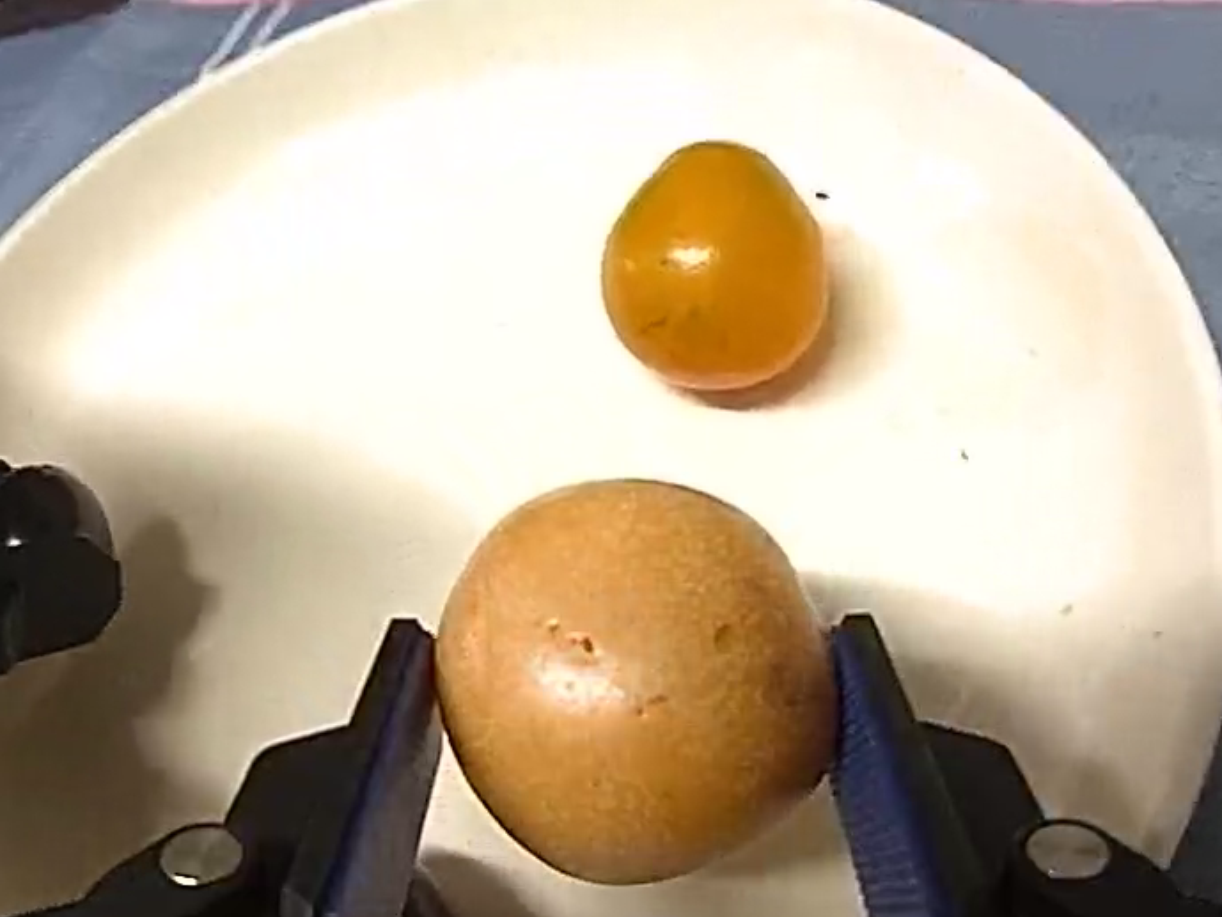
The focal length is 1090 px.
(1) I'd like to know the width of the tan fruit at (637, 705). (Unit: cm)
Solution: It's about 4.0 centimetres across.
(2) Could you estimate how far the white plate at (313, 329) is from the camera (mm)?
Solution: 221 millimetres, roughly.
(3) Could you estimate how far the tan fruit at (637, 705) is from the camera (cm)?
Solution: About 9.8 centimetres from the camera.
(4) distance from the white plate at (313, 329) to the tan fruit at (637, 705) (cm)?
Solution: Looks like 14.6 centimetres.
